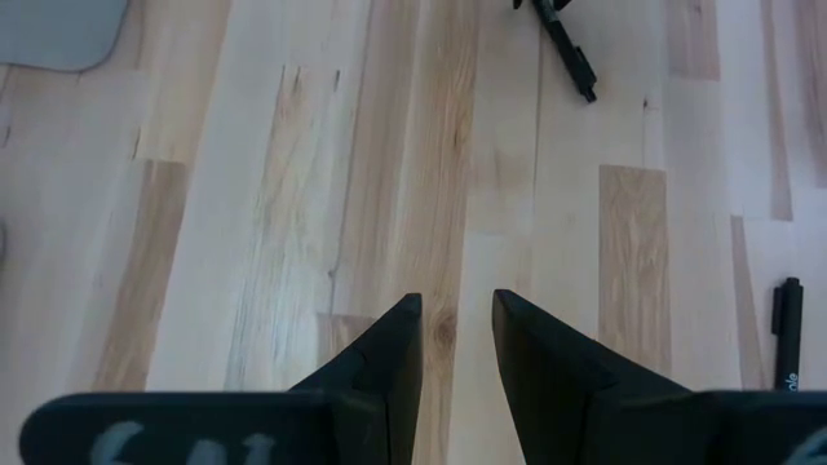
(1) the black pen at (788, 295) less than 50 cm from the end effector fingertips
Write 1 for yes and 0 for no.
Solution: 1
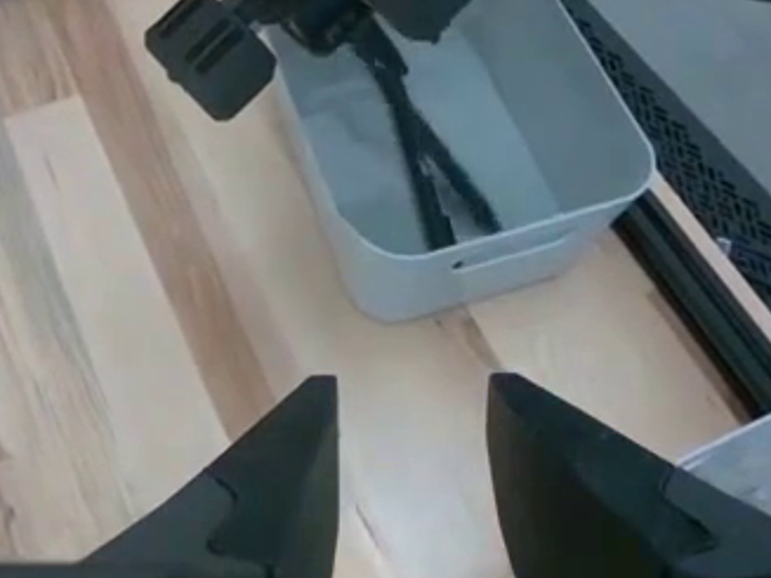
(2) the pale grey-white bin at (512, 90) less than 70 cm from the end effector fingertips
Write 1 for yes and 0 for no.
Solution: 1
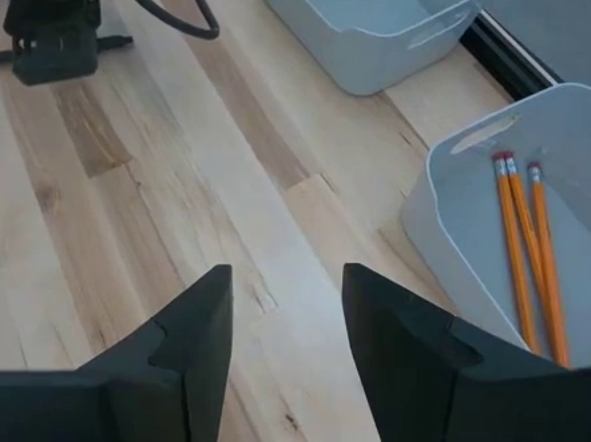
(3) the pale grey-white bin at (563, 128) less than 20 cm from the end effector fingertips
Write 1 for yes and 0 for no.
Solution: 0
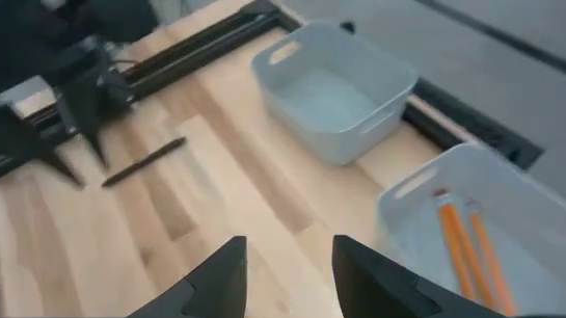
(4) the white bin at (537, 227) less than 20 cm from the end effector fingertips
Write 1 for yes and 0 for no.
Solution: 0
